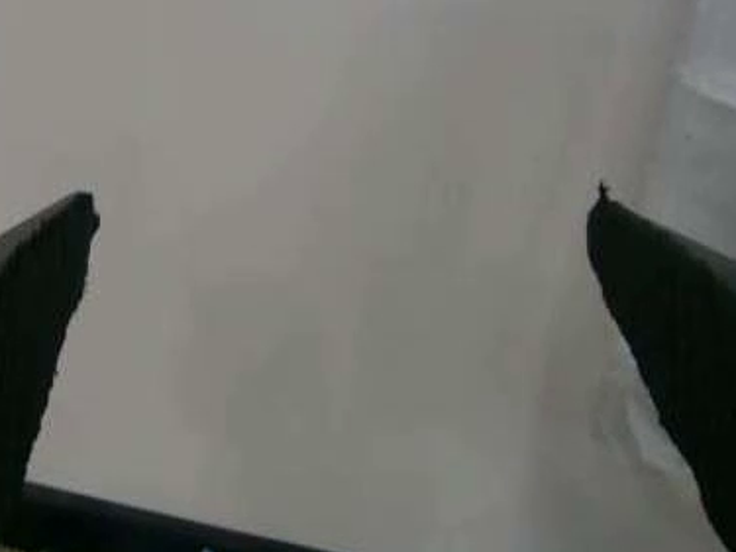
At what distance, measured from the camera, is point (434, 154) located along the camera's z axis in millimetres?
387

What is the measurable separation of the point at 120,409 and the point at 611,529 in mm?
354

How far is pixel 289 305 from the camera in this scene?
1.367ft

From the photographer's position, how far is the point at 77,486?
46.0 centimetres

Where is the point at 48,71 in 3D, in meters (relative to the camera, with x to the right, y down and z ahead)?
(-0.191, -0.091, 0.355)

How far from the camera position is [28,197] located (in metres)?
0.380

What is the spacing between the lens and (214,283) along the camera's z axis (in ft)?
1.340

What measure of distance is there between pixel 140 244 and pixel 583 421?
308 millimetres

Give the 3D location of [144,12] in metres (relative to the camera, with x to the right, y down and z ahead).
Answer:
(-0.128, -0.114, 0.348)

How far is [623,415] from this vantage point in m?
0.375

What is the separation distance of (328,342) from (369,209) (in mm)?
76

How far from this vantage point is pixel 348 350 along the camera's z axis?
430 mm

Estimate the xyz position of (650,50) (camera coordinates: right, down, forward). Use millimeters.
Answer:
(158, -96, 374)

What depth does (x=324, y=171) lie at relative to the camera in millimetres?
387

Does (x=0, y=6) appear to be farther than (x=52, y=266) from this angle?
Yes

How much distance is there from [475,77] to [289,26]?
0.110 meters

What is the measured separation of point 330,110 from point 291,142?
1.09 inches

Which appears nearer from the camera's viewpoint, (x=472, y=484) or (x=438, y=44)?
(x=438, y=44)

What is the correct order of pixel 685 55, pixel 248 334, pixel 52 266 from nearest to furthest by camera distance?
pixel 52 266, pixel 685 55, pixel 248 334

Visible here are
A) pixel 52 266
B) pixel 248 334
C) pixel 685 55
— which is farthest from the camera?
pixel 248 334

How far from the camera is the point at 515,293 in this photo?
42.1 cm

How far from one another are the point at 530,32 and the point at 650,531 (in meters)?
0.288
